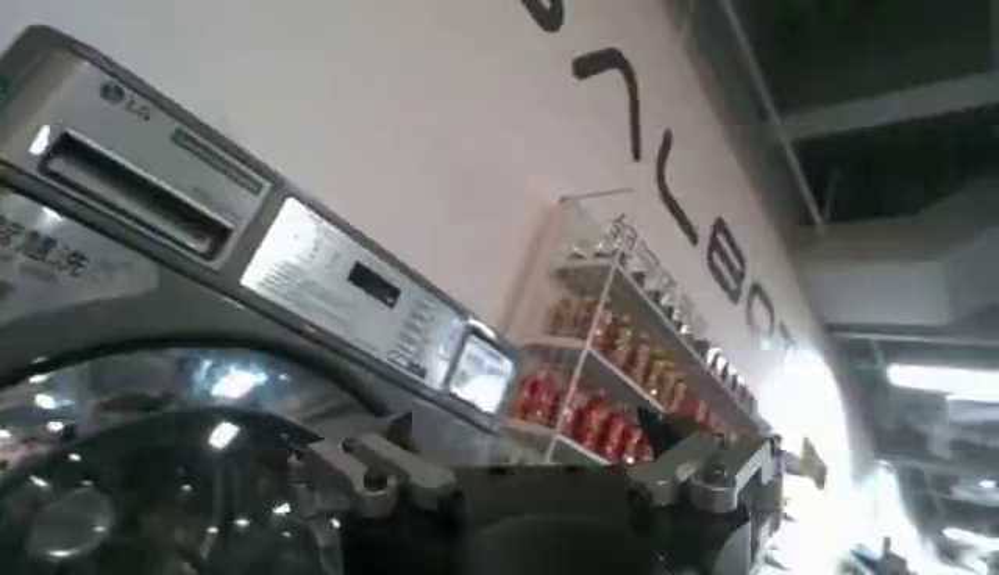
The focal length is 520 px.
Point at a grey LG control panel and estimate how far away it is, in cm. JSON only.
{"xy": [336, 282], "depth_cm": 59.6}
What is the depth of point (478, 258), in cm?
196.8
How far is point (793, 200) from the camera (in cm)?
505.5
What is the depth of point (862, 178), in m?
5.01
